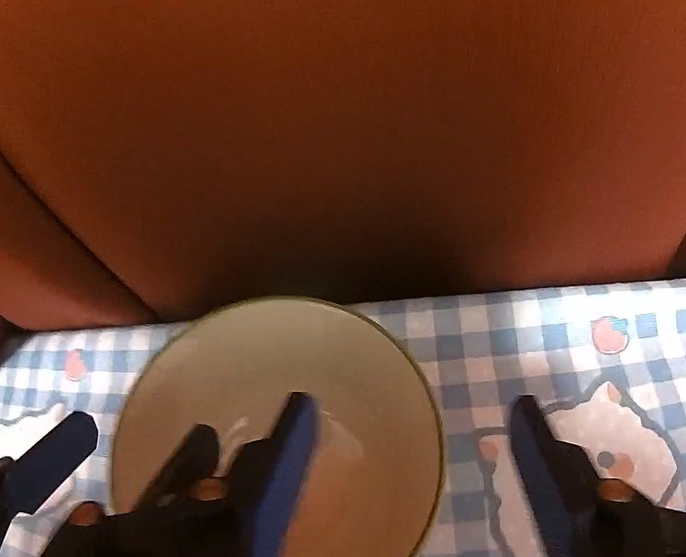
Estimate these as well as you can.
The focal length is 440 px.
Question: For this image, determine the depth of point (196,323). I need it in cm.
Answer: From where the picture was taken, point (196,323) is about 16.1 cm away.

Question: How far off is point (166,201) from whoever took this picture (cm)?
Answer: Seen from the camera, point (166,201) lies at a depth of 18.2 cm.

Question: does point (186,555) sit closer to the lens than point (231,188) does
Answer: Yes

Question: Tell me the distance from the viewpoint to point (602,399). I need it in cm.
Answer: Point (602,399) appears at a camera distance of 17.9 cm.

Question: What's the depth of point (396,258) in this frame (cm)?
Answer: Point (396,258) sits 21.7 cm from the camera.

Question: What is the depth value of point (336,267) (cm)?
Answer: The camera sees point (336,267) at a depth of 22.2 cm.

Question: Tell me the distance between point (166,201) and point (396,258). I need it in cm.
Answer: A straight line from point (166,201) to point (396,258) would be 11.4 cm long.

